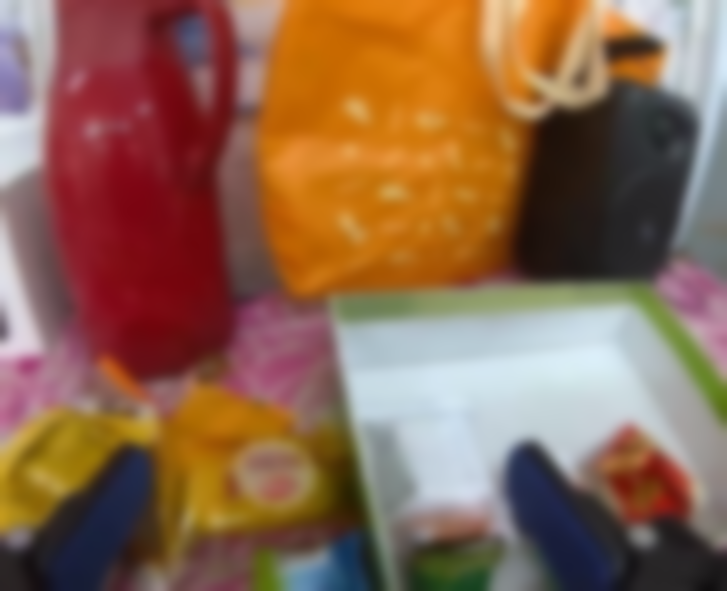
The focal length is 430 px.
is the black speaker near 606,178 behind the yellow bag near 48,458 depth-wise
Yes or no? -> Yes.
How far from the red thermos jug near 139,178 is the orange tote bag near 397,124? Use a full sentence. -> A straight line from the orange tote bag near 397,124 to the red thermos jug near 139,178 would be 18.1 cm long.
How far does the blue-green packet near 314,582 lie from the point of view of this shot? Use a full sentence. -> The depth of the blue-green packet near 314,582 is 16.1 cm.
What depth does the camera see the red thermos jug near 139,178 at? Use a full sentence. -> From the lens, the red thermos jug near 139,178 is about 23.4 cm away.
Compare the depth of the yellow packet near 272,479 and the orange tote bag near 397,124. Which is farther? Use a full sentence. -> In terms of distance to the camera, between the yellow packet near 272,479 and the orange tote bag near 397,124 the larger belongs to the orange tote bag.
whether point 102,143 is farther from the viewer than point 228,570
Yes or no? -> Yes.
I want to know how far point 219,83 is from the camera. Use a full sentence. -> Looking through the camera, point 219,83 is about 21.0 cm away.
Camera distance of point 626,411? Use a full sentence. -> In this image, the depth of point 626,411 is roughly 29.4 cm.
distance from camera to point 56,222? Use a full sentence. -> Along the camera's viewing axis, point 56,222 is 23.8 cm out.
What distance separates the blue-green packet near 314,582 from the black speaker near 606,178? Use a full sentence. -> The vector from the blue-green packet near 314,582 to the black speaker near 606,178 has a length of 33.0 cm.
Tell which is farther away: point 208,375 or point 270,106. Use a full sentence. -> Of point 208,375 and point 270,106, the camera is farther from point 208,375.
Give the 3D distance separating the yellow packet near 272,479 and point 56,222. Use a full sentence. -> The direct distance between the yellow packet near 272,479 and point 56,222 works out to 22.6 cm.
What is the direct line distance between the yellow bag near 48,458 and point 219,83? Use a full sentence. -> A straight line from the yellow bag near 48,458 to point 219,83 would be 21.1 cm long.
